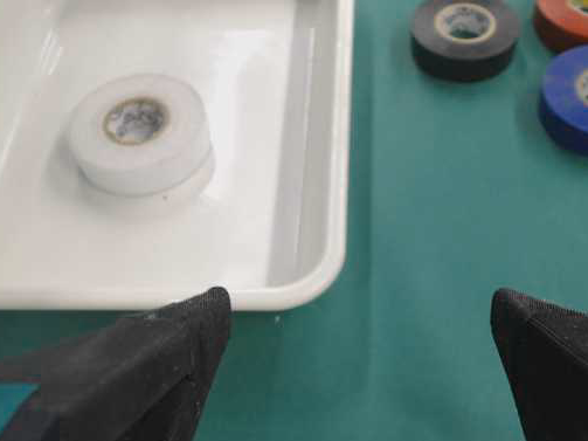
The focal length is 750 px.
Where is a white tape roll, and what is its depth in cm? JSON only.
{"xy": [139, 137], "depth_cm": 41.8}
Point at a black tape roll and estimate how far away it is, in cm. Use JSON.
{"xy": [464, 41], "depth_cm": 45.0}
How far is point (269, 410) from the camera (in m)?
0.342
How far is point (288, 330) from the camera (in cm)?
36.4
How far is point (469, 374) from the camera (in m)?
0.349
